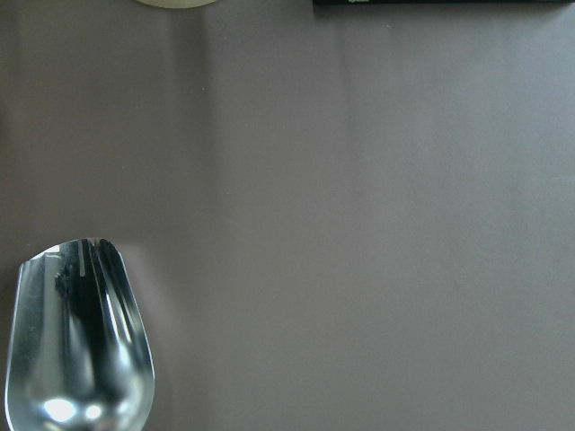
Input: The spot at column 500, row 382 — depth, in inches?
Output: 12.6 inches
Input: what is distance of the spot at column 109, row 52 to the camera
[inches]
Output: 11.9 inches
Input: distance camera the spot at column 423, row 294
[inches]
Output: 12.5 inches
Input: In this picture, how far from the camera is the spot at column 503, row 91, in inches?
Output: 12.5 inches
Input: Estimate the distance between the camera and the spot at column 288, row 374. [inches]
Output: 12.3 inches
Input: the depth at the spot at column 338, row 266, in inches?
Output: 12.3 inches
